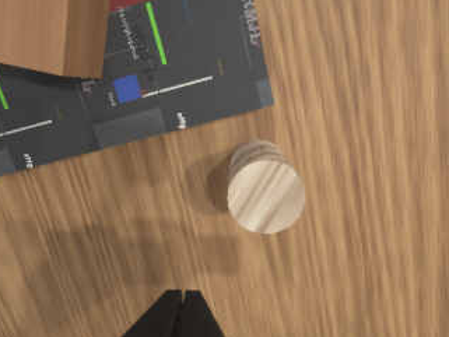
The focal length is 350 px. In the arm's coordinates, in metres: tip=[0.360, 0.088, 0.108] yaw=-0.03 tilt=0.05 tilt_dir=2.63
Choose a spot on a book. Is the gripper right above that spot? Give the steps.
Book: at (151, 42)
Where the gripper would land: (211, 186)
Offset right in the picture ≈ -0.031 m
Offset up in the picture ≈ 0.086 m
Picture right, in the arm's axes = (cos(yaw), sin(yaw)) = (cos(-0.03), sin(-0.03)) = (1.000, -0.030)
Picture up, in the arm's axes = (-sin(yaw), cos(yaw)) = (0.030, 1.000)
Move = offset right × picture right + offset up × picture up = -0.031 × (1.000, -0.030) + 0.086 × (0.030, 1.000) = (-0.028, 0.087) m
Target = tip + move = (0.360, 0.088) + (-0.028, 0.087) = (0.332, 0.175) m
Length of the move = √((-0.028)² + 0.087²) = 0.091 m
Lined up (within 0.02 m)? 0.091 ≥ 0.02, so no
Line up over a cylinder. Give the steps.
Cylinder: at (263, 188)
Where the gripper would land: (211, 186)
Offset right in the picture ≈ 0.028 m
Offset up in the picture ≈ 0.020 m
Picture right, in the arm's axes = (cos(yaw), sin(yaw)) = (cos(-0.03), sin(-0.03)) = (1.000, -0.030)
Picture up, in the arm's axes = (-sin(yaw), cos(yaw)) = (0.030, 1.000)
Move = offset right × picture right + offset up × picture up = 0.028 × (1.000, -0.030) + 0.020 × (0.030, 1.000) = (0.029, 0.019) m
Target = tip + move = (0.360, 0.088) + (0.029, 0.019) = (0.389, 0.107) m
Length of the move = √(0.029² + 0.019²) = 0.035 m
Lined up already (within 0.02 m)? 0.035 ≥ 0.02, so no
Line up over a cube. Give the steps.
Cube: at (30, 7)
Where the gripper would land: (211, 186)
Offset right in the picture ≈ -0.068 m
Offset up in the picture ≈ 0.093 m
Picture right, in the arm's axes = (cos(yaw), sin(yaw)) = (cos(-0.03), sin(-0.03)) = (1.000, -0.030)
Picture up, in the arm's axes = (-sin(yaw), cos(yaw)) = (0.030, 1.000)
Move = offset right × picture right + offset up × picture up = -0.068 × (1.000, -0.030) + 0.093 × (0.030, 1.000) = (-0.065, 0.095) m
Target = tip + move = (0.360, 0.088) + (-0.065, 0.095) = (0.295, 0.183) m
Length of the move = √((-0.065)² + 0.095²) = 0.115 m
Lined up already (within 0.02 m)? 0.115 ≥ 0.02, so no
